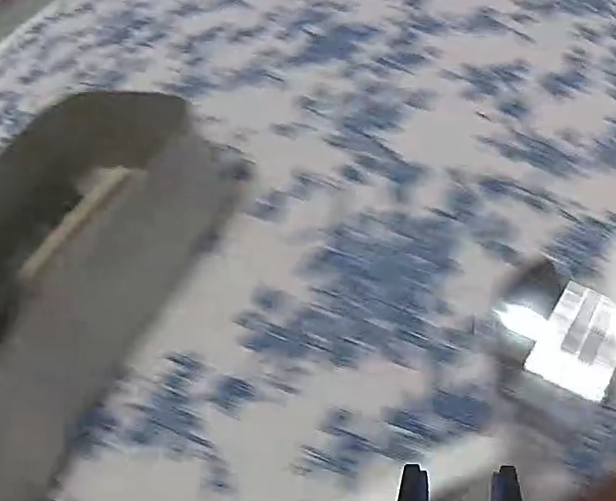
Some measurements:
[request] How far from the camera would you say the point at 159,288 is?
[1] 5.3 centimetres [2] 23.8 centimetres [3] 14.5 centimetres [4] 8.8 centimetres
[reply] [2] 23.8 centimetres
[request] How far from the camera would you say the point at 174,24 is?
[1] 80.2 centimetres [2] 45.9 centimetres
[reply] [2] 45.9 centimetres
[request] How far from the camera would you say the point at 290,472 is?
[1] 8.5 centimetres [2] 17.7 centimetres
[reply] [2] 17.7 centimetres
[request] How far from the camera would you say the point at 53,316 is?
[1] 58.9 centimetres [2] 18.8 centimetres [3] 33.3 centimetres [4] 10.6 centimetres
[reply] [2] 18.8 centimetres
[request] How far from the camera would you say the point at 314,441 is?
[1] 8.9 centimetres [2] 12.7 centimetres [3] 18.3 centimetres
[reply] [3] 18.3 centimetres
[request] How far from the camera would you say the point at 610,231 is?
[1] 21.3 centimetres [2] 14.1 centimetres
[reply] [1] 21.3 centimetres
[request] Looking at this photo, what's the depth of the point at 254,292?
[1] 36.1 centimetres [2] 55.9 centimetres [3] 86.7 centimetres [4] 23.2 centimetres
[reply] [4] 23.2 centimetres
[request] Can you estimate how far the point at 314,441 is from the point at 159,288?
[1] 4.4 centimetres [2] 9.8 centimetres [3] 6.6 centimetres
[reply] [2] 9.8 centimetres
